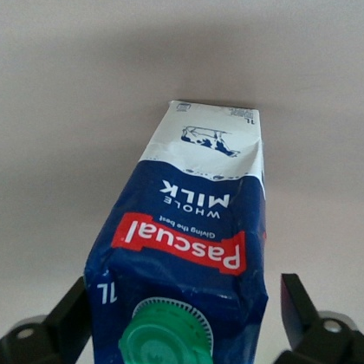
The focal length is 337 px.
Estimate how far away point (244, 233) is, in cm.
15.5
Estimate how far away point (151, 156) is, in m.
0.205
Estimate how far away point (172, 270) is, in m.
0.134
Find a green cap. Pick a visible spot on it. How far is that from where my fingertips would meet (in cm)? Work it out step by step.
Where the fingertips would meet: at (189, 282), depth ≈ 16.4 cm
Green cap: at (166, 340), depth ≈ 12.0 cm
Ahead = object depth - fingertip depth = 12.0 - 16.4 = -4.4 cm
Right of the fingertips ≈ -0.6 cm
Down from the fingertips ≈ 0.5 cm
Distance = sqrt(ahead^2 + right^2 + down^2) = sqrt((-4.4)^2 + (-0.6)^2 + 0.5^2) = 4.5 cm
